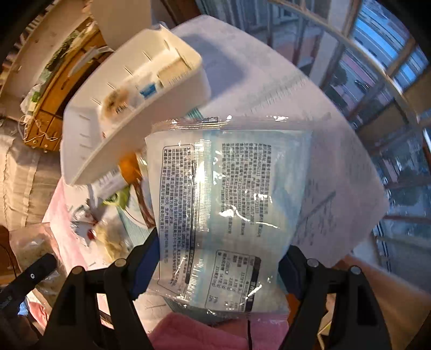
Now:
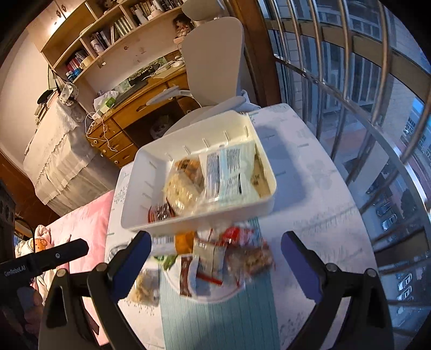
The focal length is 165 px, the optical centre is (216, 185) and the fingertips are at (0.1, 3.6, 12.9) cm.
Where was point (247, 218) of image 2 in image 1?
[186, 113]
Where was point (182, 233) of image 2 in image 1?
[124, 158]
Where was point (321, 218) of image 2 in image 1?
[269, 88]
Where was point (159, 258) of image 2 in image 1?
[113, 198]
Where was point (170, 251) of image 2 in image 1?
[120, 183]
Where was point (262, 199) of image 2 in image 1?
[188, 75]
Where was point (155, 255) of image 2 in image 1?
[107, 197]
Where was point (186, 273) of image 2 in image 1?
[142, 199]
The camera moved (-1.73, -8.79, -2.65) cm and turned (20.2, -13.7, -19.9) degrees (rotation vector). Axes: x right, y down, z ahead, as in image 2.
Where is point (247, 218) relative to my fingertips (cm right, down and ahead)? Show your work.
Match in image 1: (186, 113)
Lens distortion: too large to triangulate
Depth by eye ≈ 30.1 cm
Right of the camera ≈ 5.8 cm
Down from the camera ≈ 6.3 cm
From the fingertips = (right, down, depth) − fingertips = (5.8, 6.3, 30.1) − (0.1, 3.6, 12.9) = (5.7, 2.7, 17.2) cm
Between the fingers? no
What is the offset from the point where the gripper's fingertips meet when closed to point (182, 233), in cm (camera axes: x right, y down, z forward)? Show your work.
Match in image 1: (124, 158)
Lens distortion: too large to triangulate
Depth by eye ≈ 31.7 cm
Right of the camera ≈ -6.8 cm
Down from the camera ≈ 9.7 cm
From the fingertips = (right, down, depth) − fingertips = (-6.8, 9.7, 31.7) − (0.1, 3.6, 12.9) = (-6.9, 6.1, 18.8) cm
Between the fingers? no
